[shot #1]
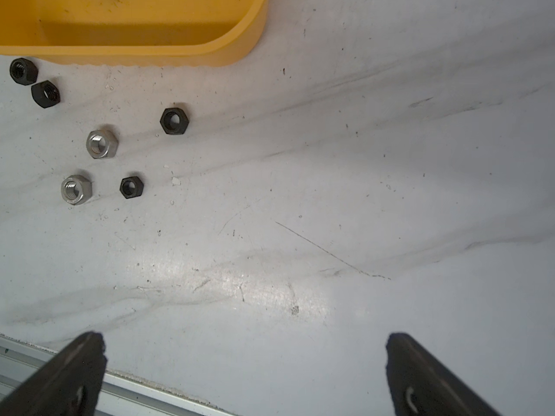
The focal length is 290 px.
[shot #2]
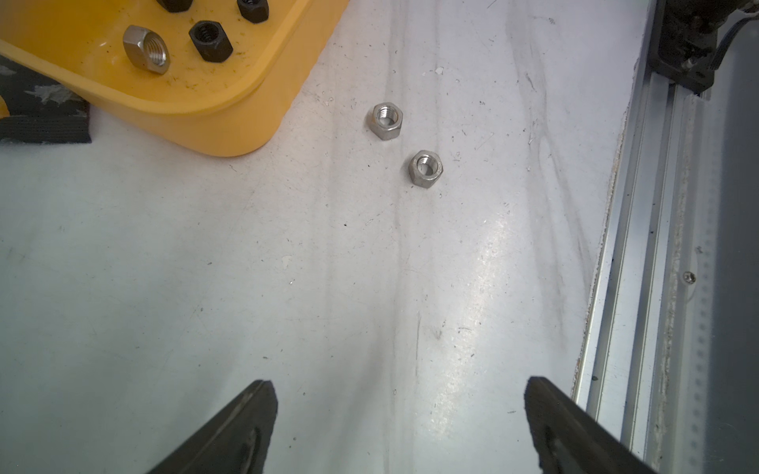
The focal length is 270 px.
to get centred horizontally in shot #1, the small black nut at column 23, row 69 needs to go right.
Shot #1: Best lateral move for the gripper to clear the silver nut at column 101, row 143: right.
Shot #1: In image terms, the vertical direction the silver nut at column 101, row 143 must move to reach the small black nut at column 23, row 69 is up.
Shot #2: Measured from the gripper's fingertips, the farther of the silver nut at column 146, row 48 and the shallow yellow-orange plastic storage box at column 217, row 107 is the silver nut.
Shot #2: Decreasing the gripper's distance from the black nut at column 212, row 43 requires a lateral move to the left.
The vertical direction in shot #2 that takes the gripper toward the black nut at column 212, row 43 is up.
